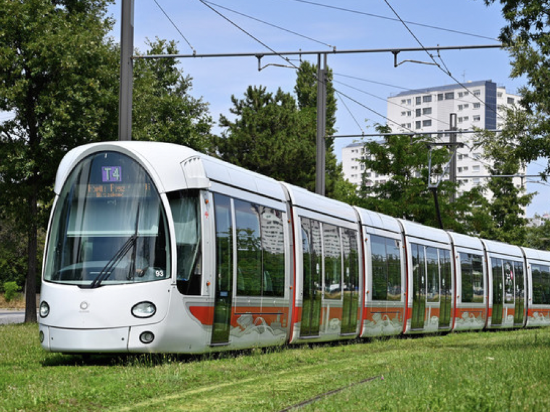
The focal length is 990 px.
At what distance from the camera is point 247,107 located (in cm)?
6097

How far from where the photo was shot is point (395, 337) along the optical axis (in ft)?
79.9

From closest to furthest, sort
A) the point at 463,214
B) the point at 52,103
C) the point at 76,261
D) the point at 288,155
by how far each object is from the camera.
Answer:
the point at 76,261, the point at 52,103, the point at 463,214, the point at 288,155

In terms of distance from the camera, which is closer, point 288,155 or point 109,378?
point 109,378

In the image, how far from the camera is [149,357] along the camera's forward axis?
13.7 m

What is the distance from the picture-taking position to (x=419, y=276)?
25037 mm

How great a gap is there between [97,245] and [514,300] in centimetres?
2297

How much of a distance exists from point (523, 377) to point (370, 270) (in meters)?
11.1

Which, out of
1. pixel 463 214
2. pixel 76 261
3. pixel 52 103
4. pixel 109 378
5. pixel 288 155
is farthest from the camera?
pixel 288 155

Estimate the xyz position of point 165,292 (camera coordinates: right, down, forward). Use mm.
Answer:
(-1447, 1148, 13146)

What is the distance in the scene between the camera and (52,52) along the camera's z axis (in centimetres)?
2566

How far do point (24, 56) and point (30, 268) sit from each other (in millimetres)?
5828

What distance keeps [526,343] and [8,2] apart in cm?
1581

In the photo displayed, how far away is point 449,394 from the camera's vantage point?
9.01 m

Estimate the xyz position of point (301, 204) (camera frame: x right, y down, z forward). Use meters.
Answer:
(0.48, -0.03, 17.83)

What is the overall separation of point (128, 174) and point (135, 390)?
4.13 meters

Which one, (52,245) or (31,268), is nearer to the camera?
(52,245)

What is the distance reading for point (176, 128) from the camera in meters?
37.1

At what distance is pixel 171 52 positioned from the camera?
4696 cm

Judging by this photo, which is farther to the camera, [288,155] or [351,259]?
[288,155]

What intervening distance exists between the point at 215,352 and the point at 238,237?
2.11 m

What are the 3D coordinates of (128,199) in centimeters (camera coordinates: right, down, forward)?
(-198, -9, 1343)

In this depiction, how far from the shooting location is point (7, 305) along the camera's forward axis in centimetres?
5207
